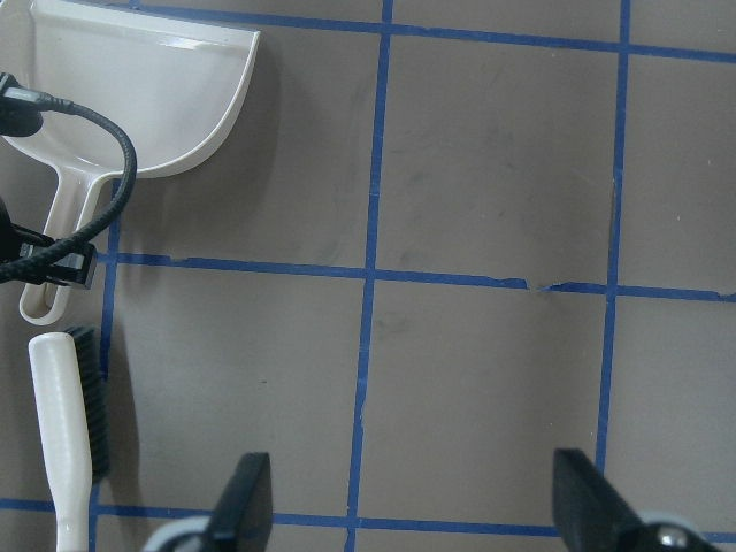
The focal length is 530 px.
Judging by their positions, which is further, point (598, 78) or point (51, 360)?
point (598, 78)

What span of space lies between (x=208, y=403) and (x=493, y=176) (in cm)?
34.7

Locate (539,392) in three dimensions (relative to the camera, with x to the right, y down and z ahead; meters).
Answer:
(0.159, 0.116, 0.512)

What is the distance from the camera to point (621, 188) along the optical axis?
51.8 centimetres

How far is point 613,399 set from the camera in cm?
51.5

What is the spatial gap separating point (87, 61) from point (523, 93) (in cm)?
41.5

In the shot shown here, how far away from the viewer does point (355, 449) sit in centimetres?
50.5

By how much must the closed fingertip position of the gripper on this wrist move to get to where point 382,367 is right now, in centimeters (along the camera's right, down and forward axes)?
(-0.4, 3.1, 34.8)

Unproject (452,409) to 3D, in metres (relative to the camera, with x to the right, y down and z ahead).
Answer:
(0.074, 0.132, 0.509)

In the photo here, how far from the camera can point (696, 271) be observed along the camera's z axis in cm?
51.9

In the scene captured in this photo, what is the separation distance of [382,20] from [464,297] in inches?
10.96

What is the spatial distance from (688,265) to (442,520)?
0.344 m

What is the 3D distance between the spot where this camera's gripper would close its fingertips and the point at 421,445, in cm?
36.5

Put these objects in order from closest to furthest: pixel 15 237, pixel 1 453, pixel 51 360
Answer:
pixel 15 237
pixel 51 360
pixel 1 453

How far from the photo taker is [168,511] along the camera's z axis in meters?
0.499

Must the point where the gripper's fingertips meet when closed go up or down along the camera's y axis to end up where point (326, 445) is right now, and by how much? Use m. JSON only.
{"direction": "down", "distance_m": 0.105}

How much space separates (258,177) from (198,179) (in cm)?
5.6

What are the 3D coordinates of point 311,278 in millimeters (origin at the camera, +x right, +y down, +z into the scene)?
(-61, 6, 506)

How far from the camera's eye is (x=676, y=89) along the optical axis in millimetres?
521

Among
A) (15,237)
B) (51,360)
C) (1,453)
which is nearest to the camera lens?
(15,237)

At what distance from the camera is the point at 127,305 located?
0.499 metres

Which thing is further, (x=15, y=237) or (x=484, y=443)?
(x=484, y=443)

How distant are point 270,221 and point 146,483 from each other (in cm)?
27.3

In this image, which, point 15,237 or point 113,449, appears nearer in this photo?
point 15,237

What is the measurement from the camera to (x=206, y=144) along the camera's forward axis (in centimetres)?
47.6

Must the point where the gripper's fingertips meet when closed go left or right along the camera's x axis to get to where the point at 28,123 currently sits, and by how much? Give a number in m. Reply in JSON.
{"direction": "left", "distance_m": 0.250}

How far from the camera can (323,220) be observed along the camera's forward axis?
1.663 feet
